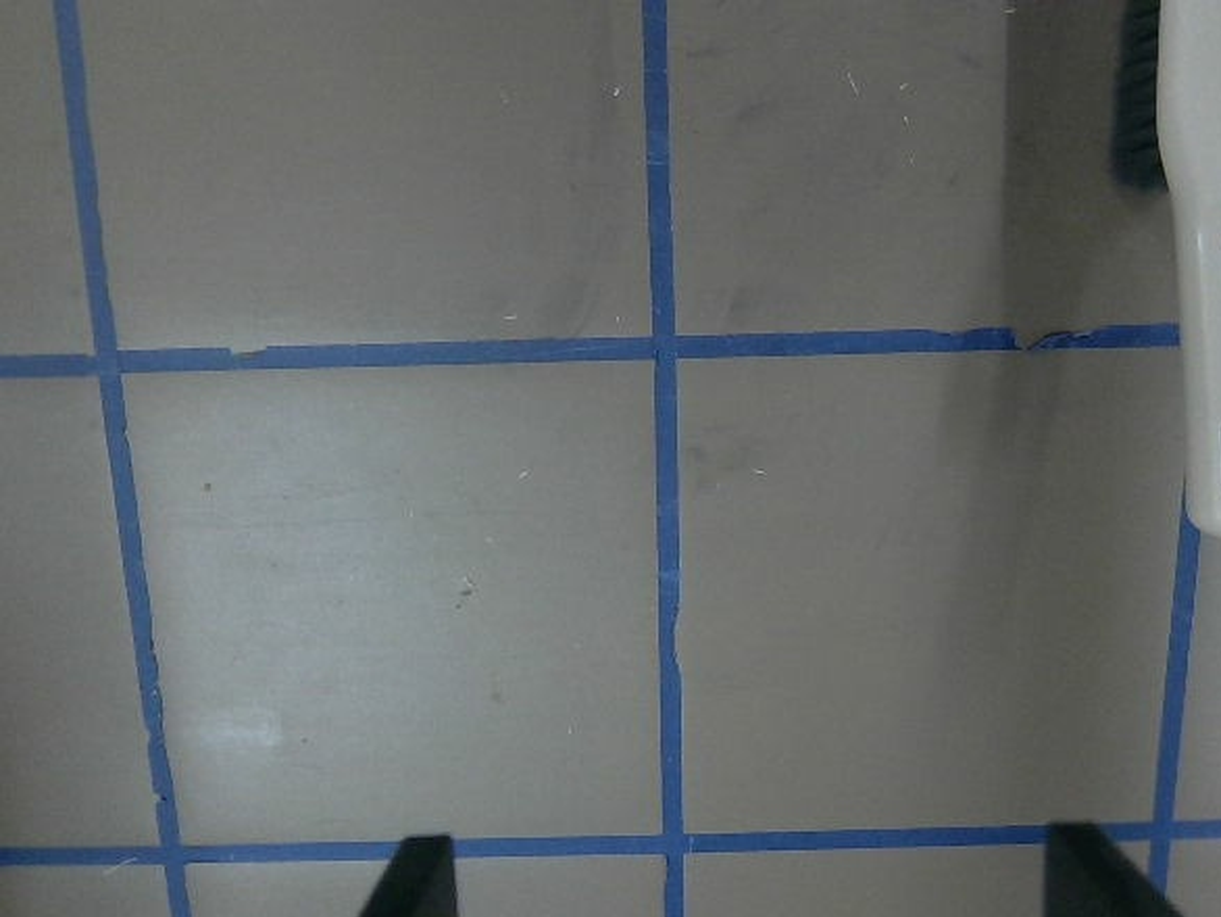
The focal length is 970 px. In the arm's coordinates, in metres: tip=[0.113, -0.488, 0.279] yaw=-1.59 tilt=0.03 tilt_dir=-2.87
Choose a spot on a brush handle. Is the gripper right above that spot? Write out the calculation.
Brush handle: pixel (1215, 40)
Where the gripper would land: (696, 546)
Offset right in the picture ≈ 0.191 m
Offset up in the picture ≈ 0.195 m
Picture right, in the arm's axes = (cos(yaw), sin(yaw)) = (cos(-1.59), sin(-1.59)) = (-0.019, -1.000)
Picture up, in the arm's axes = (-sin(yaw), cos(yaw)) = (1.000, -0.019)
Move = offset right × picture right + offset up × picture up = 0.191 × (-0.019, -1.000) + 0.195 × (1.000, -0.019) = (0.191, -0.195) m
Target = tip + move = (0.113, -0.488) + (0.191, -0.195) = (0.304, -0.683) m
Length of the move = √(0.191² + (-0.195)²) = 0.273 m
Lined up (within 0.02 m)? 0.273 ≥ 0.02, so no
